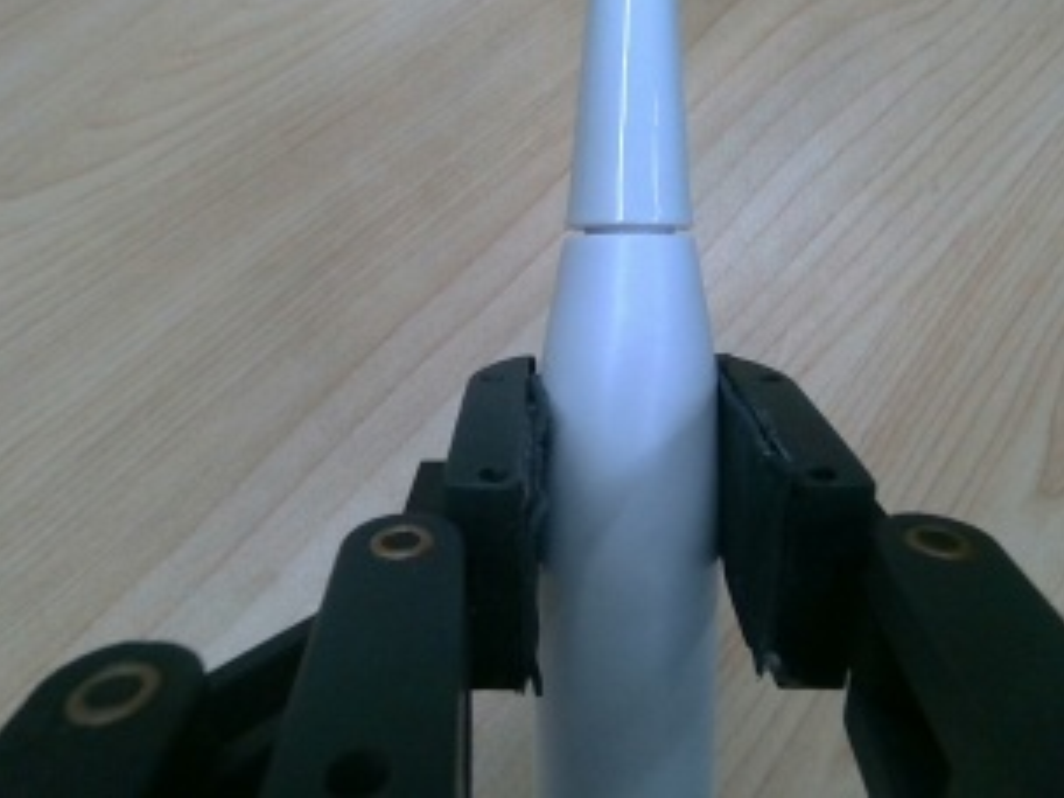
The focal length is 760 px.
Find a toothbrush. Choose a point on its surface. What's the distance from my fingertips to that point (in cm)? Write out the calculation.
Where the fingertips would meet: pixel (611, 428), depth ≈ 11.4 cm
Toothbrush: pixel (631, 362), depth ≈ 8.9 cm
Forward = object depth − fingertip depth = 8.9 − 11.4 = -2.5 cm
Right of the fingertips ≈ 0.0 cm
Down from the fingertips ≈ -0.9 cm
Straight-line distance = √(forward² + right² + down²) = √((-2.5)² + 0.0² + (-0.9)²) = 2.7 cm
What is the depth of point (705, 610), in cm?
9.5
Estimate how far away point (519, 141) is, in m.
0.195
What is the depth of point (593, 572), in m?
0.092
